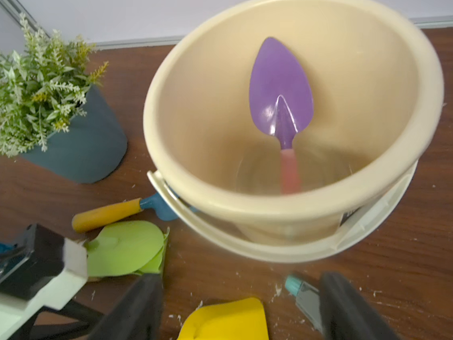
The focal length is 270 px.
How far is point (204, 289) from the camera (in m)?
0.312
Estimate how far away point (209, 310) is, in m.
0.289
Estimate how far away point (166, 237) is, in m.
0.358
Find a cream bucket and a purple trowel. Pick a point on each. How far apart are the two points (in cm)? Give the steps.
Cream bucket: at (289, 210), depth ≈ 15.2 cm
Purple trowel: at (280, 91), depth ≈ 29.0 cm
Difference across the image ≈ 8.5 cm
Depth difference = 29.0 - 15.2 = 13.8 cm
Total distance = sqrt(difference across the image^2 + depth difference^2) = sqrt(8.5^2 + 13.8^2) = 16.2 cm
